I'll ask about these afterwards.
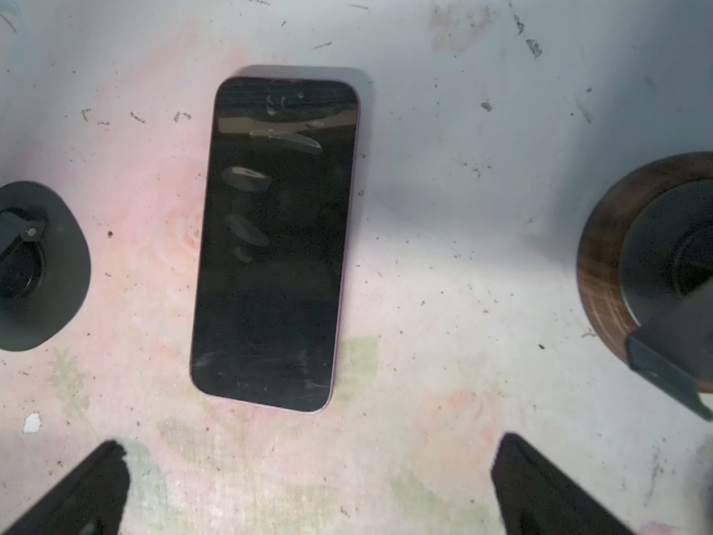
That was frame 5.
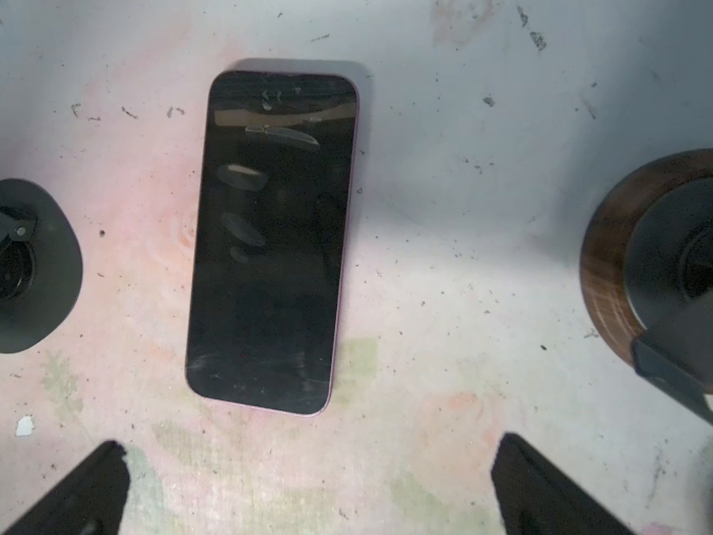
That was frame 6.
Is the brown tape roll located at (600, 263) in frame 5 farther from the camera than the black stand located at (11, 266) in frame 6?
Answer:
No.
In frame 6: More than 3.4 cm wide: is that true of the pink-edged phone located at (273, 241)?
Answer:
Yes.
